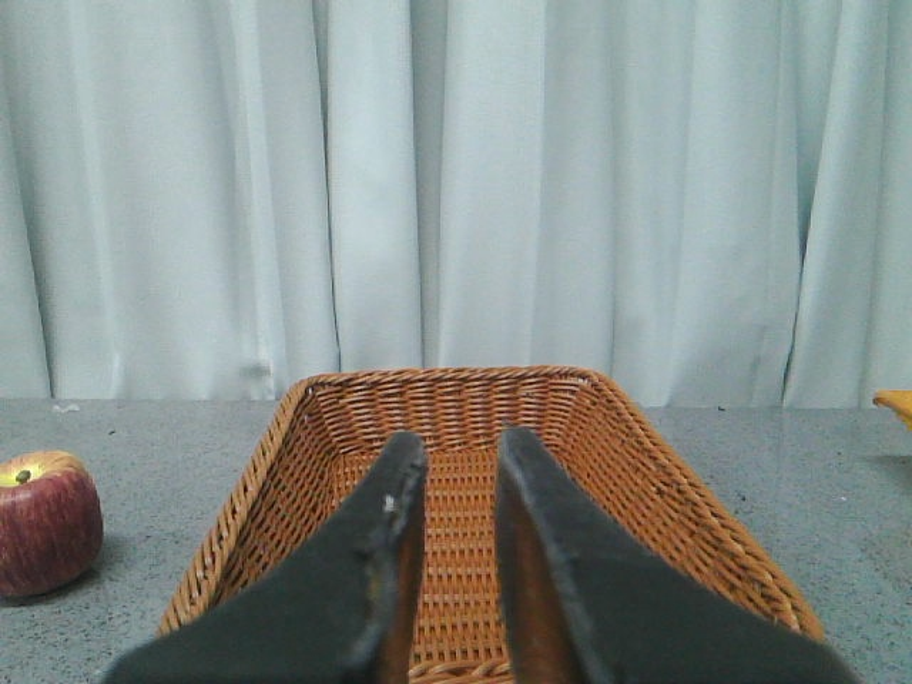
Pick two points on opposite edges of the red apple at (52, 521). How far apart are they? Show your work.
True size ≈ 7.5 cm
Opposite edges: (52, 451), (52, 592)
Size in the image = 592 − 451 = 141 px
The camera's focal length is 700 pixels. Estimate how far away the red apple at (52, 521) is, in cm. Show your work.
Depth = focal length × true size / size in the image = 700 × 7.5 / 141 = 37.2 cm
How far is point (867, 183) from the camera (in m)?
0.628
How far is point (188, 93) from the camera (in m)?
0.620
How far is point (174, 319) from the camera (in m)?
0.672
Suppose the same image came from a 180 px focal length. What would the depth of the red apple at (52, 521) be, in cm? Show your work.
Depth = focal length × true size / size in the image = 180 × 7.5 / 141 = 9.6 cm
